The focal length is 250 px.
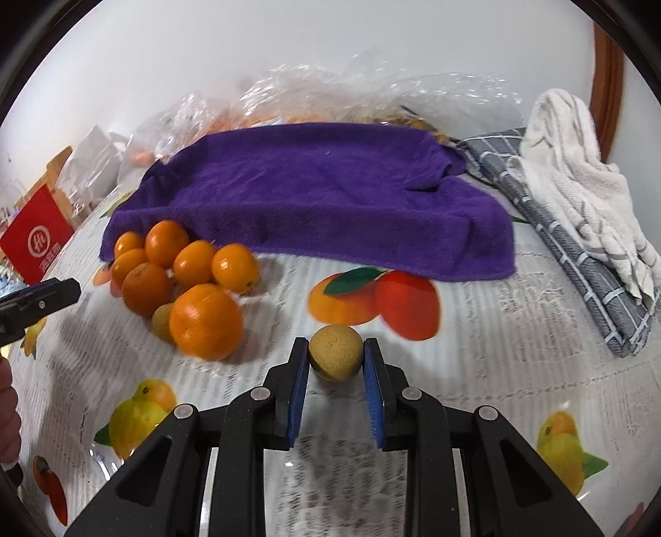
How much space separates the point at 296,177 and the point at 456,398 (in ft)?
0.804

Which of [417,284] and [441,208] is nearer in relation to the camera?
[417,284]

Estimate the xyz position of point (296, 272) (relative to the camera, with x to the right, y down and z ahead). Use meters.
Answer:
(-0.027, -0.006, 0.173)

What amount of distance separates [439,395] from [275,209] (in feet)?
0.495

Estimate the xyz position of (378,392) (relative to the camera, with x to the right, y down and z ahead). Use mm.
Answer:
(14, 37, 78)

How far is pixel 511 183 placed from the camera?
0.209m

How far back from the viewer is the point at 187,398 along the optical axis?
11.6 cm

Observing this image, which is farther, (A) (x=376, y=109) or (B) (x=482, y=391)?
(A) (x=376, y=109)

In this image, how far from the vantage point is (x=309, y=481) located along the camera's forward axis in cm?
9.0

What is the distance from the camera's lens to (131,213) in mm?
179

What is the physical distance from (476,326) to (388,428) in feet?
0.346

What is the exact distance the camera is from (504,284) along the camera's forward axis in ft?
0.520

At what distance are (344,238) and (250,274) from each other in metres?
0.066

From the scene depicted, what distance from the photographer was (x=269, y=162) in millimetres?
281

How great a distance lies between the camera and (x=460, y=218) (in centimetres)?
14.8

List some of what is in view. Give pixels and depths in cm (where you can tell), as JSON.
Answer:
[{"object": "small round yellow-brown fruit", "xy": [336, 353], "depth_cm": 10.7}, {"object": "white towel", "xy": [578, 182]}, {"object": "purple towel", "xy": [322, 198]}, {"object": "small greenish fruit", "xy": [163, 320], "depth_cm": 12.7}, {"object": "grey checked cloth", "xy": [550, 231], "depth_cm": 17.2}, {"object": "fruit-printed tablecloth", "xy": [475, 351], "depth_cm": 12.9}]

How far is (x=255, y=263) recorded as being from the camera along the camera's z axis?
0.154m

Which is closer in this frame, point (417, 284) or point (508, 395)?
point (508, 395)
